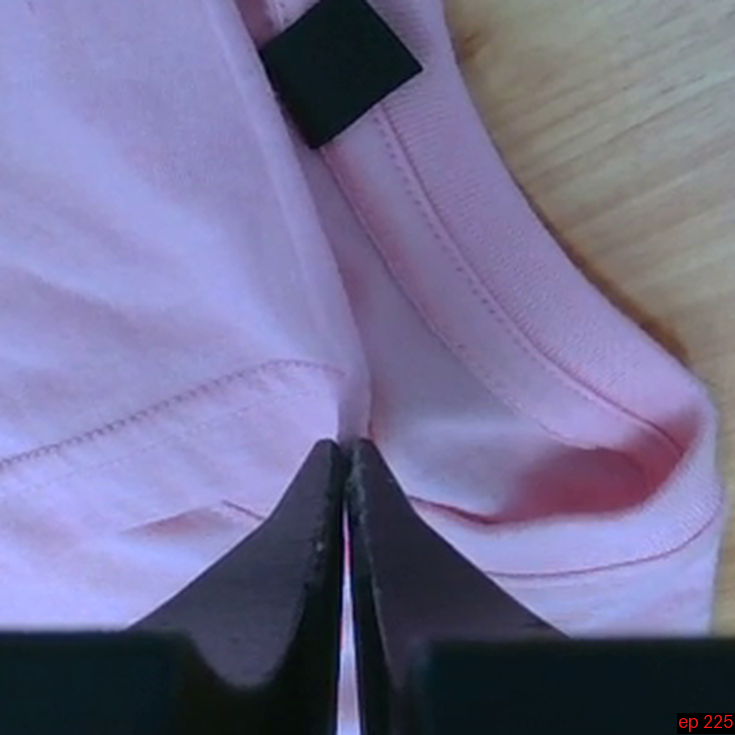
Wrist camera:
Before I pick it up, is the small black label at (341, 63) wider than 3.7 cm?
No
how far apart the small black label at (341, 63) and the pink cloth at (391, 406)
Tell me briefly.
Estimated: 5.8 cm.
